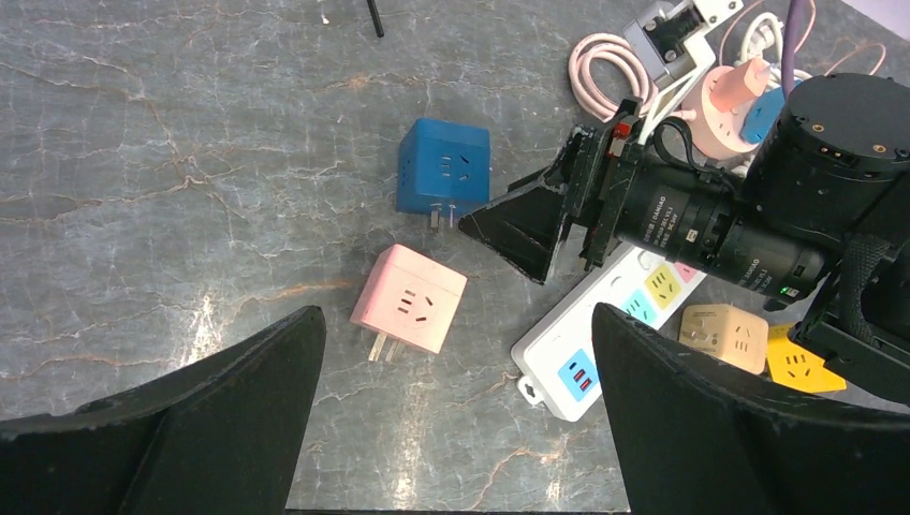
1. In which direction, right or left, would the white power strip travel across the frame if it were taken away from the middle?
Right
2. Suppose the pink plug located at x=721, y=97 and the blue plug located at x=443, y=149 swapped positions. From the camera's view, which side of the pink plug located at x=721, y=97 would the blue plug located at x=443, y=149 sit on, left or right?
Right
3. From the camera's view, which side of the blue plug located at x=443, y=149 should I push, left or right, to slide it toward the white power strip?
Left
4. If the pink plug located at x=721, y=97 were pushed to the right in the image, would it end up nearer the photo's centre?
No
